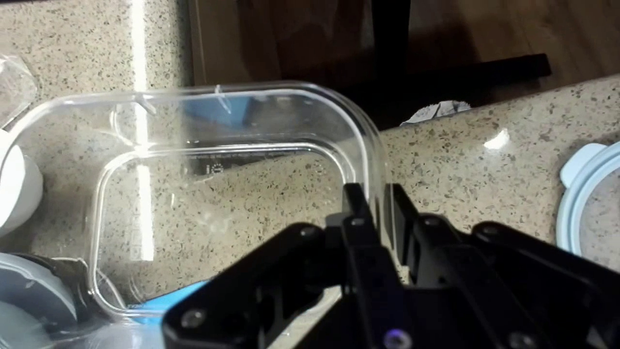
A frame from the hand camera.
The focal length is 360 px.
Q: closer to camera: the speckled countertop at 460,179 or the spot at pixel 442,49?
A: The closer one is the speckled countertop at 460,179.
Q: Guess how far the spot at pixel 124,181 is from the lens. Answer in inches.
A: Somewhere near 14.7 inches.
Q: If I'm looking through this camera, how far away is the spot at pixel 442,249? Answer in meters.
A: It's 0.107 meters away.
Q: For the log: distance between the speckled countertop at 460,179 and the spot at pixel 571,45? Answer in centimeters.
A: It comes to 114.1 centimeters.
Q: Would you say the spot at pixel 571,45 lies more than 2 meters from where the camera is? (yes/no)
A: No.
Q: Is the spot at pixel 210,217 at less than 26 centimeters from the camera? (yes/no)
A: No.
